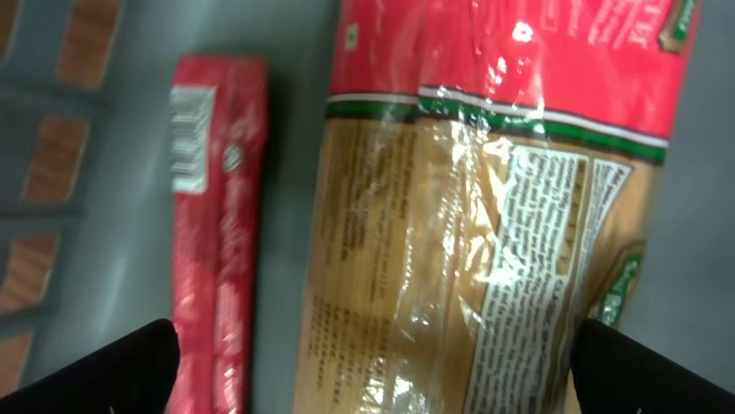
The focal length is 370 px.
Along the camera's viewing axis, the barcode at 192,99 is 0.109 meters out.
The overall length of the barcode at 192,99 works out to 0.031 meters.
